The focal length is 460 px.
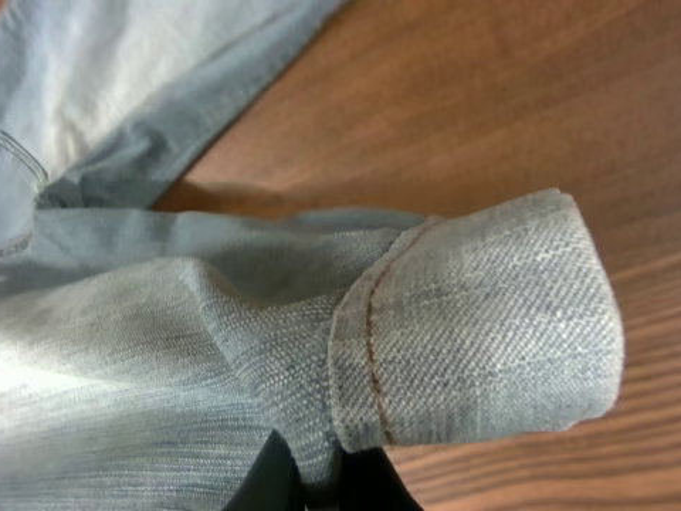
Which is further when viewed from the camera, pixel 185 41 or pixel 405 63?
pixel 185 41

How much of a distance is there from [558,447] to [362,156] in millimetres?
202

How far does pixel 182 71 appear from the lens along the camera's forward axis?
315mm

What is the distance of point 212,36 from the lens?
12.01 inches

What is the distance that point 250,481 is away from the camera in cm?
6.1

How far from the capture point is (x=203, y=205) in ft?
1.06

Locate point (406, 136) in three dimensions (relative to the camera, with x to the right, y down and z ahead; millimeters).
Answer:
(39, -70, 271)

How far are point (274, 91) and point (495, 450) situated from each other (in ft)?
0.85

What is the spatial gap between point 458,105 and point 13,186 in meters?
0.37

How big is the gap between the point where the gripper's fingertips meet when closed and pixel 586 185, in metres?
0.21

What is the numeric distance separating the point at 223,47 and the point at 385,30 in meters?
0.11

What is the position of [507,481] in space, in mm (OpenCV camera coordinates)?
(98, 133, 272)

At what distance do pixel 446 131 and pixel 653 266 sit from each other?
128 millimetres

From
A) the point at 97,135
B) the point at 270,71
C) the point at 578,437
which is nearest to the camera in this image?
the point at 578,437

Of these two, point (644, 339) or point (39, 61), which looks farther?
point (39, 61)

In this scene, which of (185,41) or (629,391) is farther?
(185,41)

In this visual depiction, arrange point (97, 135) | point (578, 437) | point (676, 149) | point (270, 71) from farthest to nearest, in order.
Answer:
point (97, 135) > point (270, 71) > point (578, 437) > point (676, 149)

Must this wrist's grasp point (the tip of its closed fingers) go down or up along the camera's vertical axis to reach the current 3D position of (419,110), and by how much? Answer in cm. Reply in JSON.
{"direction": "up", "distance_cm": 11.9}

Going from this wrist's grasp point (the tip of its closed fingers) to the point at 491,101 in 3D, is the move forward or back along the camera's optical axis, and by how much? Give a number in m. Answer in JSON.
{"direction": "forward", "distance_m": 0.159}

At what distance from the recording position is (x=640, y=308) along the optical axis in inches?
9.49

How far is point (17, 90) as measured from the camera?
14.48 inches

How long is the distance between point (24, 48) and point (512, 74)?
36.9 centimetres

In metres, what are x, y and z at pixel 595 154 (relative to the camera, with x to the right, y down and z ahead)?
(0.132, -0.053, 0.240)

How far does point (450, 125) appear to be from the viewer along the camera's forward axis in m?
0.26

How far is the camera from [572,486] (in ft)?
0.85

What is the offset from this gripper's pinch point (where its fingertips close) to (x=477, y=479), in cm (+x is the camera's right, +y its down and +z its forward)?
(8.5, 10.0, 18.3)

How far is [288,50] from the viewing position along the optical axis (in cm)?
28.9
